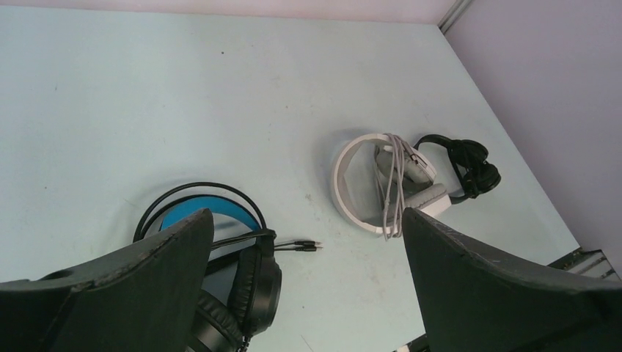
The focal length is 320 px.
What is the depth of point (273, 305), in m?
0.36
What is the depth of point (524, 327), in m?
0.07
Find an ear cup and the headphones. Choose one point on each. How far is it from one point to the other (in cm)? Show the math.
Ear cup: pixel (240, 292), depth ≈ 34.9 cm
Headphones: pixel (428, 199), depth ≈ 49.6 cm
Difference in the image plane ≈ 27.8 cm
Depth difference = 49.6 - 34.9 = 14.7 cm
Straight-line distance = √(difference in the image plane² + depth difference²) = √(27.8² + 14.7²) = 31.4 cm
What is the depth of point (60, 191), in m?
0.41
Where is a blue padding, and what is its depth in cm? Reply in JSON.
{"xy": [221, 207], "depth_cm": 44.0}
